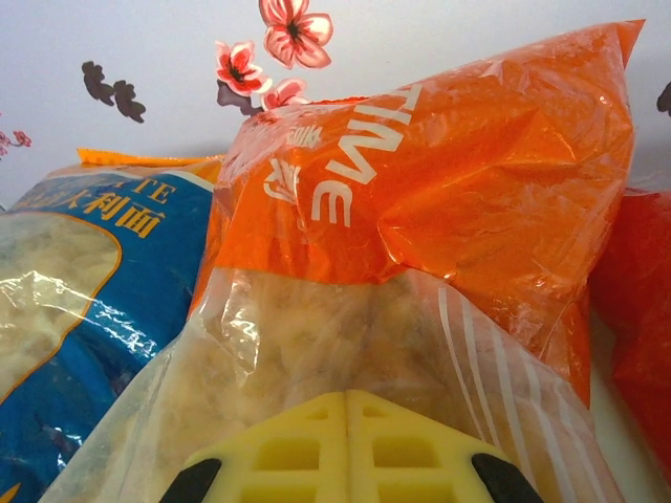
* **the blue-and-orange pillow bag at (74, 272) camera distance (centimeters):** 16.1
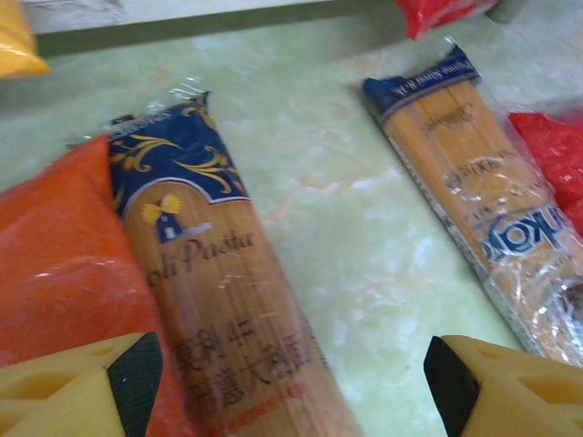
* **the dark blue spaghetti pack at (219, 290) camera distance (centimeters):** 15.3
